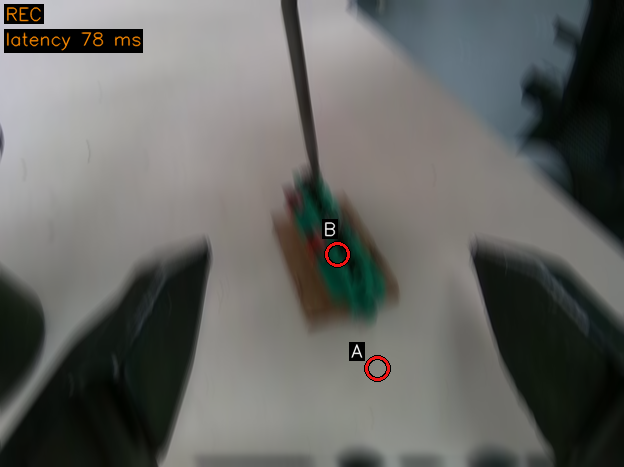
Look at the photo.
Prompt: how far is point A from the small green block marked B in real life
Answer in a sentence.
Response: The straight-line distance between the small green block marked B and point A is 3.1 cm.

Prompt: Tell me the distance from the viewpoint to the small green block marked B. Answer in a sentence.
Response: The scene depth at the small green block marked B is 10.3 cm.

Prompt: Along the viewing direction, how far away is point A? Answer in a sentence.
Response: The photo places point A at a depth of 9.7 cm.

